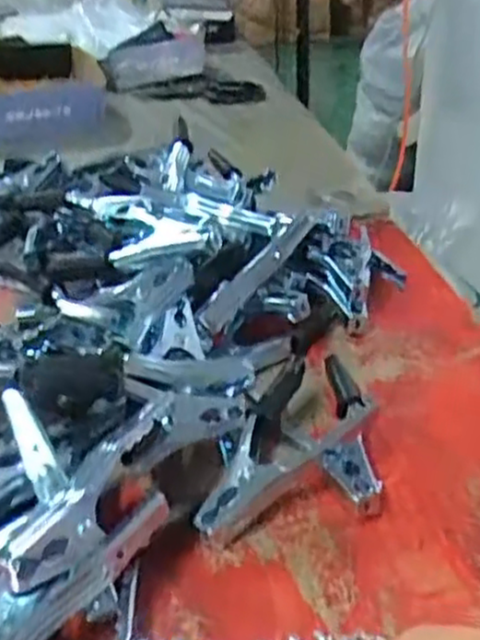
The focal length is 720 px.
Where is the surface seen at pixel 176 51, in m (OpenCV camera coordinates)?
(-0.123, -0.522, 1.394)

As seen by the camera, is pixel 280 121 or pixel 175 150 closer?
pixel 175 150

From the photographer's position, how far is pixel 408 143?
2802 millimetres

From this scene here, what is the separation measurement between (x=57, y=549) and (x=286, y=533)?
0.479 feet

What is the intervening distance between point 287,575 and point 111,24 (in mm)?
1335

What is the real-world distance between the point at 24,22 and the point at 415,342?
129.0 cm

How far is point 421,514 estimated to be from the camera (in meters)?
0.459

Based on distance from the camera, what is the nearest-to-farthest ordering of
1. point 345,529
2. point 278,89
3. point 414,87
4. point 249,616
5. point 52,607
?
point 52,607
point 249,616
point 345,529
point 278,89
point 414,87

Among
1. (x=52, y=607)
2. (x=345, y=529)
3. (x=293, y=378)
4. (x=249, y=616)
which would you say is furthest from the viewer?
(x=293, y=378)

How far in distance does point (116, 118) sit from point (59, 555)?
101.5 centimetres

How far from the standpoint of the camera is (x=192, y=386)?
1.606 feet

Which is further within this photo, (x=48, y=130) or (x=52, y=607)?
(x=48, y=130)

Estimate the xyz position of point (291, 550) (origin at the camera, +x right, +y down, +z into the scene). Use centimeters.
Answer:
(3.1, 13.7, 43.4)

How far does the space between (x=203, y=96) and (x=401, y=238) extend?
661 mm

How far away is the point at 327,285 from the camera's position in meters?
0.659

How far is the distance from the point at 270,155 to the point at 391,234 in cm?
37.0

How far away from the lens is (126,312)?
540 millimetres

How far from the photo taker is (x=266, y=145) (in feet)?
3.596

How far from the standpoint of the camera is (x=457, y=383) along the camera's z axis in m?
0.567

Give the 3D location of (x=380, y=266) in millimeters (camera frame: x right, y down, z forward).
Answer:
(140, -54, 722)

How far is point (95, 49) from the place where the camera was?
56.14 inches

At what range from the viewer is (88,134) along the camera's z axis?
1142mm

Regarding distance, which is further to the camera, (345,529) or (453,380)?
(453,380)
